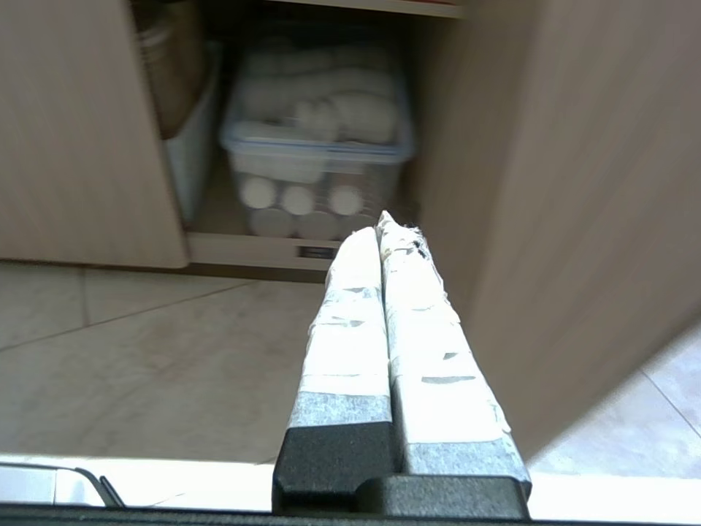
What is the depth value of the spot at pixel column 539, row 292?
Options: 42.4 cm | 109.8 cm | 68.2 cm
42.4 cm

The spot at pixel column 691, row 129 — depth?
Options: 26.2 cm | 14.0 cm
26.2 cm

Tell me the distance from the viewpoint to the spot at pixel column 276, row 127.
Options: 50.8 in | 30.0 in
30.0 in

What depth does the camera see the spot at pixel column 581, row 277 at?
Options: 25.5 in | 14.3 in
14.3 in

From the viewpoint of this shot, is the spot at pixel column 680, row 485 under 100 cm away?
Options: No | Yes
Yes

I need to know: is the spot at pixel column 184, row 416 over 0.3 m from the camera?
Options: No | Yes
Yes

